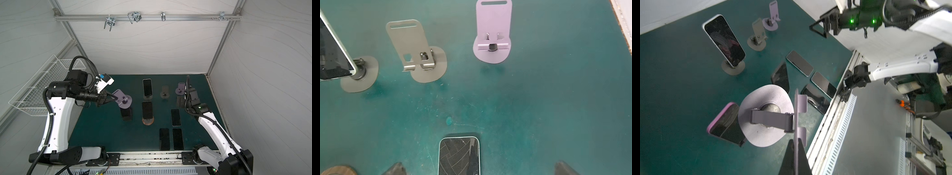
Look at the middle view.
fingertip-to-grey stand located at (x=365, y=79) lateral offset	left by 9.6in
the grey stand located at (x=365, y=79) forward offset from the gripper tips along the approach axis	9.5in
